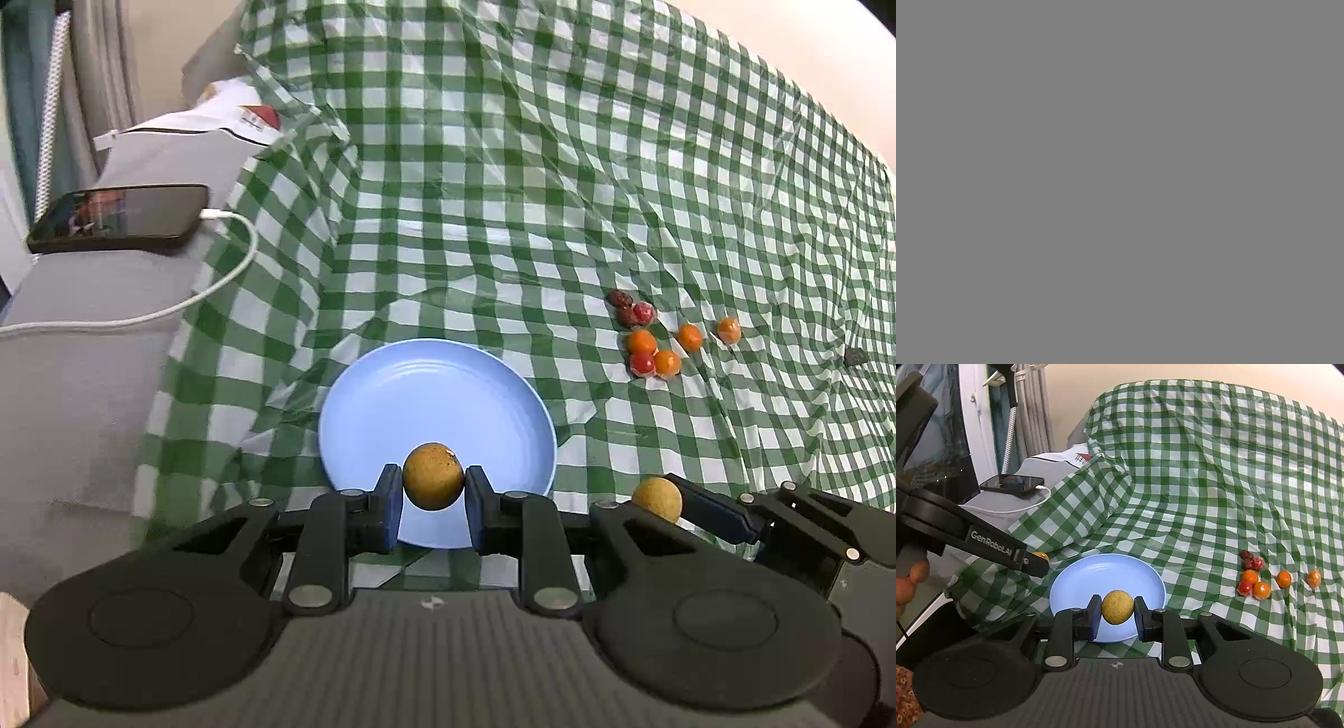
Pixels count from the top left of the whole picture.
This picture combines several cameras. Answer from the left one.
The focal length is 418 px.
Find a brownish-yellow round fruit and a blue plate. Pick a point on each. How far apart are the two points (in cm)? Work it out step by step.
Brownish-yellow round fruit: pixel (433, 476), depth ≈ 13.7 cm
Blue plate: pixel (393, 403), depth ≈ 36.6 cm
Offset in the image plane ≈ 3.8 cm
Depth offset = 36.6 - 13.7 = 22.9 cm
Distance = sqrt(offset in the image plane^2 + depth offset^2) = sqrt(3.8^2 + 22.9^2) = 23.2 cm
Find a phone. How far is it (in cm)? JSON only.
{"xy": [121, 218], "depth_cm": 23.2}
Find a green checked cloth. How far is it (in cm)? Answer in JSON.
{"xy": [532, 197], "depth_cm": 57.2}
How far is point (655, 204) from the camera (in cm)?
58.5
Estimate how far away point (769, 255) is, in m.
0.587
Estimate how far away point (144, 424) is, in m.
0.197
